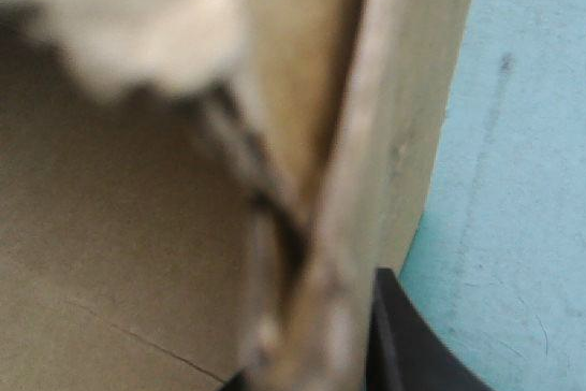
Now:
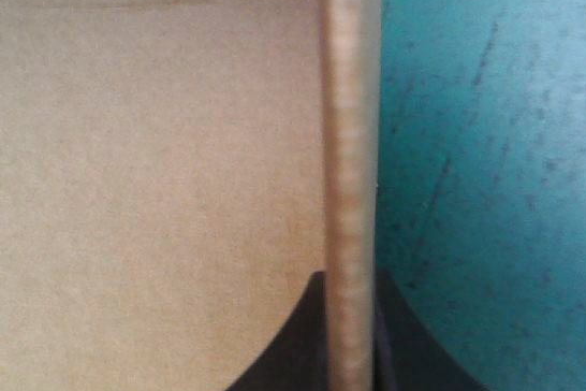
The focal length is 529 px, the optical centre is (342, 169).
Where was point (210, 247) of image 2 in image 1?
out of view
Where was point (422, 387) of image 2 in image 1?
on the gripper
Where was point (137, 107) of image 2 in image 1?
out of view
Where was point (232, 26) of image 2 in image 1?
out of view
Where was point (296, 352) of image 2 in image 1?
on the gripper
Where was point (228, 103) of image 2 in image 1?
out of view
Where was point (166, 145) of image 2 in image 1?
out of view
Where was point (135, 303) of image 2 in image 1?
out of view
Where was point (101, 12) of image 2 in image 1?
out of view
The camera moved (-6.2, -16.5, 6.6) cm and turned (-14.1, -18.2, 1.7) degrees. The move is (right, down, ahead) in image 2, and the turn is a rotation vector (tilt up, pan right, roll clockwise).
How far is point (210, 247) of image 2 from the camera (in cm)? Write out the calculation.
In image 1: out of view, so can't triangulate
Depth by eye ≈ 18.2 cm
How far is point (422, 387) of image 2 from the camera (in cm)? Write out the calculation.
In image 1: it moves with the camera, so can't triangulate
Depth by eye ≈ 7.4 cm
